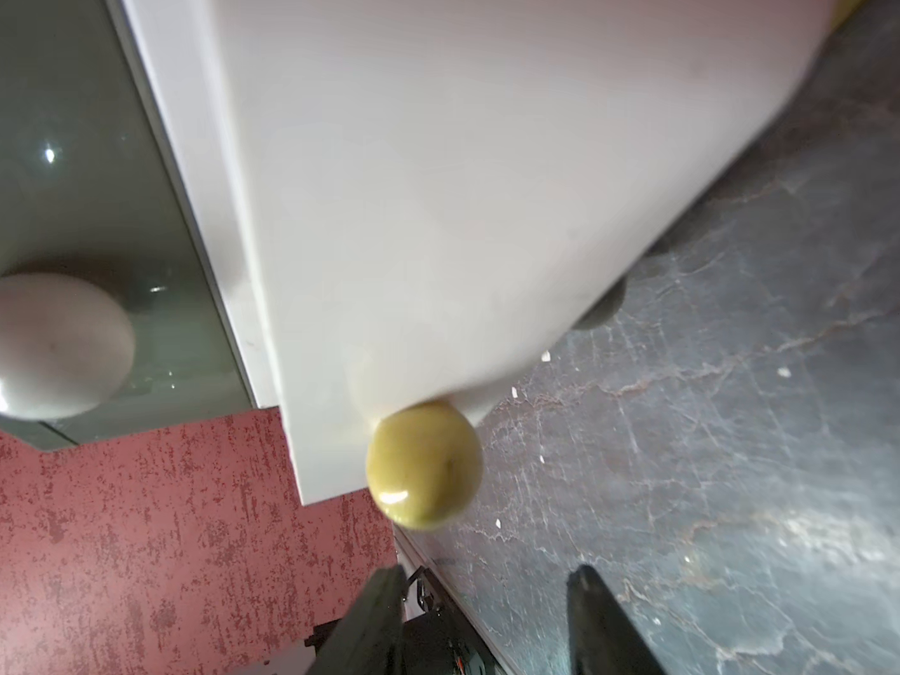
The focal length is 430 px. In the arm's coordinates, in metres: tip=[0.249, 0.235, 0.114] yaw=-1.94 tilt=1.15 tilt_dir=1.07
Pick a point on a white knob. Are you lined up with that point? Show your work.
White knob: pixel (37, 346)
Where the gripper would land if lowered vertically: (779, 474)
Error right in the image ≈ -0.040 m
Error up in the image ≈ 0.052 m
Image right, in the arm's axes = (cos(yaw), sin(yaw)) = (cos(-1.94), sin(-1.94)) = (-0.361, -0.933)
Image up, in the arm's axes = (-sin(yaw), cos(yaw)) = (0.933, -0.361)
Move = error right × image right + error up × image up = -0.040 × (-0.361, -0.933) + 0.052 × (0.933, -0.361) = (0.063, 0.019) m
Goal = tip + move = (0.249, 0.235) + (0.063, 0.019) = (0.312, 0.254) m
Distance to move = √(0.063² + 0.019²) = 0.066 m
Lined up (within 0.02 m)? 0.066 ≥ 0.02, so no
